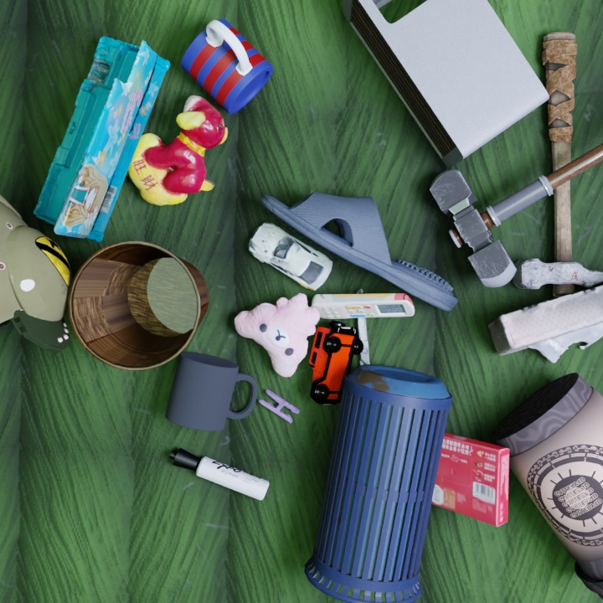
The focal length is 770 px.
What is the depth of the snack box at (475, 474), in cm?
91.7
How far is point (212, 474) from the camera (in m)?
0.94
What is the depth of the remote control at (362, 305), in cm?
92.0
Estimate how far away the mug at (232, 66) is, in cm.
87.4
